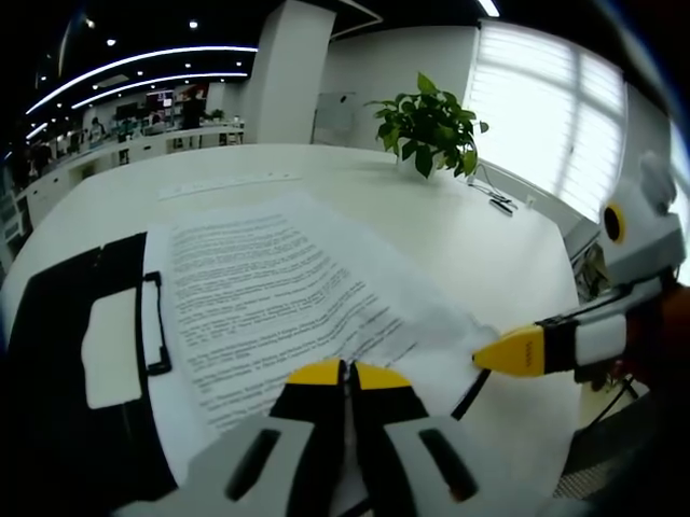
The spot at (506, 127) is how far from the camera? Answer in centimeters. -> 152.3
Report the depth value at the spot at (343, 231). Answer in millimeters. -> 260
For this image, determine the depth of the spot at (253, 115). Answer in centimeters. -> 216.1
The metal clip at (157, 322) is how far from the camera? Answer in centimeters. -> 10.8
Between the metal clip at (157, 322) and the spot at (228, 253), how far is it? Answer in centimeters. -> 9.1
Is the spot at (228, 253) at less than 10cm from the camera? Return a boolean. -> false
